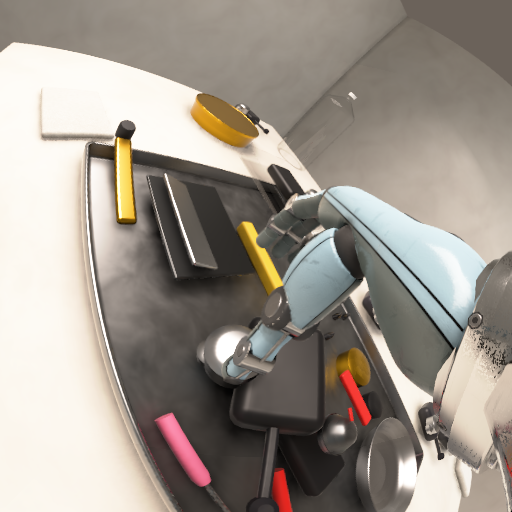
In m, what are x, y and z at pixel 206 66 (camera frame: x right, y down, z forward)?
(-0.414, -1.586, 1.706)

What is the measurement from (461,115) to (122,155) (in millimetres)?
2548

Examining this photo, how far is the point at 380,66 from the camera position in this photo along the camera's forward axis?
6.367ft

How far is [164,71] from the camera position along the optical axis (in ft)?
5.21

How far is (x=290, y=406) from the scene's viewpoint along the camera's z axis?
256 mm

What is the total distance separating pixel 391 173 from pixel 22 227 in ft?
8.09

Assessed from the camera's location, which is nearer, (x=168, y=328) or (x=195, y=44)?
(x=168, y=328)

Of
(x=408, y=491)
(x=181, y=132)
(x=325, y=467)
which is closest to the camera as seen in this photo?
(x=325, y=467)

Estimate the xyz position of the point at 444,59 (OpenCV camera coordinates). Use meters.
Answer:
(1.822, -1.899, 1.460)

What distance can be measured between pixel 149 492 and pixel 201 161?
65.0 cm

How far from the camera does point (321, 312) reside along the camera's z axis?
11.3 centimetres

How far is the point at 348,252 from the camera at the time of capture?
0.10 m

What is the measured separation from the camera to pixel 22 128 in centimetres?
28.9

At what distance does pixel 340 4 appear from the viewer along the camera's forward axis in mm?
1427

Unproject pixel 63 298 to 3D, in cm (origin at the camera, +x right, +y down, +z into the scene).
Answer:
(-22.4, 4.9, 23.6)

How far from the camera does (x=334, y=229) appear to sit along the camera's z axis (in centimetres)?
11.1

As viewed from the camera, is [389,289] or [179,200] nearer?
[389,289]

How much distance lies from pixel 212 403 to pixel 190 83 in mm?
2304

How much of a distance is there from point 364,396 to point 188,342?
1.290 feet

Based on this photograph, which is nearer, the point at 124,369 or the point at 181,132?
the point at 124,369

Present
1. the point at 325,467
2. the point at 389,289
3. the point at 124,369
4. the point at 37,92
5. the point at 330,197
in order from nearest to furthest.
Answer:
the point at 389,289 → the point at 330,197 → the point at 124,369 → the point at 325,467 → the point at 37,92

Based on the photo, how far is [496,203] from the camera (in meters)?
1.38

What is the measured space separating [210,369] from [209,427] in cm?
7.8
